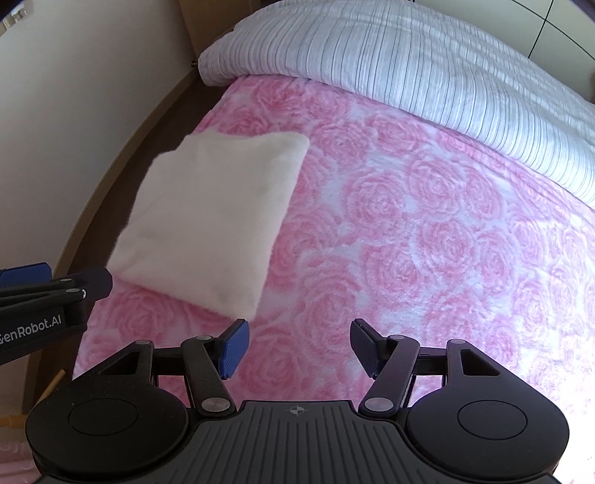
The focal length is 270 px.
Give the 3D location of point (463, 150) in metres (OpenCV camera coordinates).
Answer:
(0.276, -0.180, 0.362)

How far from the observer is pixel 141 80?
1.122m

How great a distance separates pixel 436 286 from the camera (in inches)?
11.90

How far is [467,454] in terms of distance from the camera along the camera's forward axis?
37mm

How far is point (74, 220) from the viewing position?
109.1cm

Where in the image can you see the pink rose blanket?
[428, 231]

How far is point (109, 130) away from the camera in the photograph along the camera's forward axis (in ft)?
3.596

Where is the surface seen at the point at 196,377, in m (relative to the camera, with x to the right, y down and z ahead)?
(-0.027, 0.033, 0.071)

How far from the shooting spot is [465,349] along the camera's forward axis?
79mm

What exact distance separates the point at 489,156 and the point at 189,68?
1.795 meters

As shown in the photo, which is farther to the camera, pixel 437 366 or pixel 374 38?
pixel 374 38

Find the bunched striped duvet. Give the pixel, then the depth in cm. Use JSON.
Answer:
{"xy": [409, 63], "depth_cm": 34.4}

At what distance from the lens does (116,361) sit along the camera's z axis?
0.244 ft

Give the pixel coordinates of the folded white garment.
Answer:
[212,216]

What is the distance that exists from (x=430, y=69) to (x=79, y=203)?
152.9 centimetres

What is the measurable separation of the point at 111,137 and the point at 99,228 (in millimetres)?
498

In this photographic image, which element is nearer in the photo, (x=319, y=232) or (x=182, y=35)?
(x=319, y=232)

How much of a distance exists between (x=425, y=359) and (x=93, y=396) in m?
0.102

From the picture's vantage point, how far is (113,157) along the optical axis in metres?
1.201

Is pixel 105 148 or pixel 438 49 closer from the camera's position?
pixel 438 49
